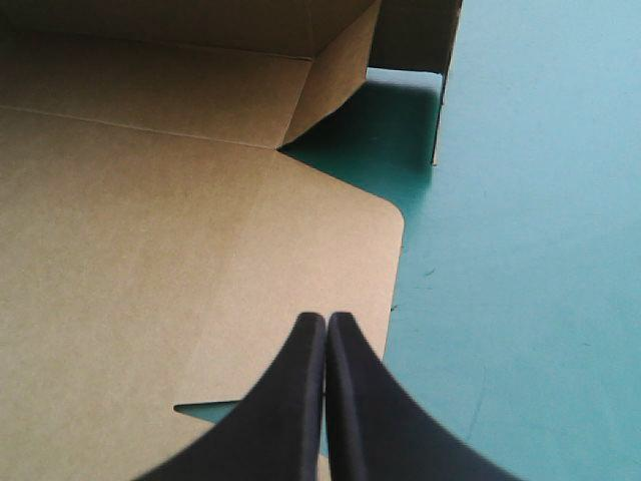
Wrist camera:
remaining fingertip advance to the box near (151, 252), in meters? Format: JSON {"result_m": 0.167}
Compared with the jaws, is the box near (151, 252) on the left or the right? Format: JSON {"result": "left"}
